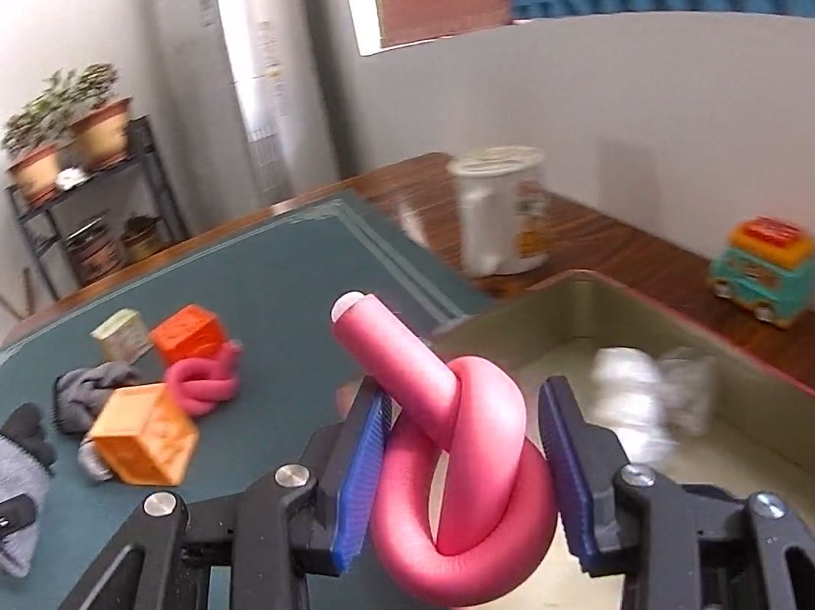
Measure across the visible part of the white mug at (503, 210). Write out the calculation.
Physical size ≈ 8.1 cm
Endpoints: (458, 215), (546, 207)
Apparent size = sqrt((546 - 458)^2 + (215 - 207)^2) = 88 px
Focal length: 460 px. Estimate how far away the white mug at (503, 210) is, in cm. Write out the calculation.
Distance from the camera = focal length * physical size / apparent size = 460 * 8.1 / 88 = 42.3 cm
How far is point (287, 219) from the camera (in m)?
0.689
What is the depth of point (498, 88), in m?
0.622
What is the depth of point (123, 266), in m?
1.397
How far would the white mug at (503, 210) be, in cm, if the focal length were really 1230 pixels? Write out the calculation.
Distance from the camera = focal length * physical size / apparent size = 1230 * 8.1 / 88 = 113.2 cm
